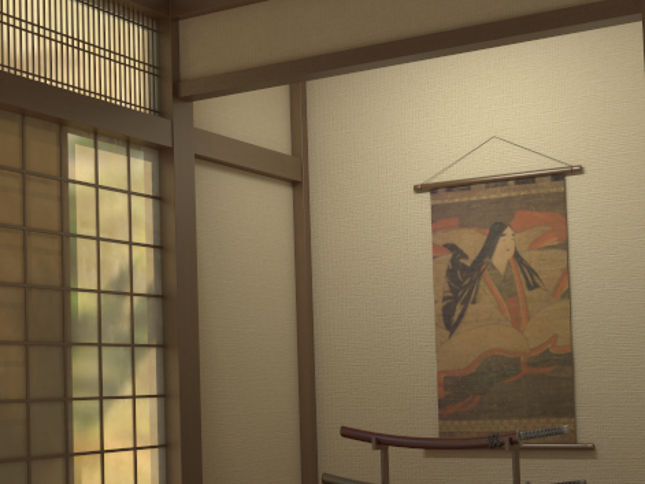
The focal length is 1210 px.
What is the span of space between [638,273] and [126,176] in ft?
8.80

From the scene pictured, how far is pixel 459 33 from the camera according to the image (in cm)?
550

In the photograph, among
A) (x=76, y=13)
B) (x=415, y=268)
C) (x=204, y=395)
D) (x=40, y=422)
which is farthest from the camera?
(x=415, y=268)

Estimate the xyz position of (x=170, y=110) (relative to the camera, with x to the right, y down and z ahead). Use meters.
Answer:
(-0.77, -0.67, 6.17)

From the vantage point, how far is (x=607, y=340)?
21.3ft

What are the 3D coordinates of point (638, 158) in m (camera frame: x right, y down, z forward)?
(1.63, -0.43, 6.50)

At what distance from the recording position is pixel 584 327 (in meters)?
6.55

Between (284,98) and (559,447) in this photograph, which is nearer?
(559,447)

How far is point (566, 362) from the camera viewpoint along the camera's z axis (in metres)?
6.55

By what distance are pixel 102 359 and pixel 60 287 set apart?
44 cm

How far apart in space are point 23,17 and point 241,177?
1849 millimetres

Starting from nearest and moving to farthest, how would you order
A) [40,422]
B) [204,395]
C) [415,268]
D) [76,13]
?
[40,422] → [76,13] → [204,395] → [415,268]

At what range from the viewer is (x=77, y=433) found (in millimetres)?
5409

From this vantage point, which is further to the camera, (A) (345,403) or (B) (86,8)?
(A) (345,403)

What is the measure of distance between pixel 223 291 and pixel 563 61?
2.20 m

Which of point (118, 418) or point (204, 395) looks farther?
point (204, 395)

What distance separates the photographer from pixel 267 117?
7171 mm

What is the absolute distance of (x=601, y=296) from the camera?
652 centimetres

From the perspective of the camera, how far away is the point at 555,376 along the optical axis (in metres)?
6.58

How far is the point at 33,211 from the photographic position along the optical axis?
208 inches

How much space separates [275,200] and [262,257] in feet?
1.27

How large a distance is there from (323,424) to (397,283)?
956mm

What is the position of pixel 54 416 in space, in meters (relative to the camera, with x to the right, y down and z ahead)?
(-1.19, 0.77, 5.28)
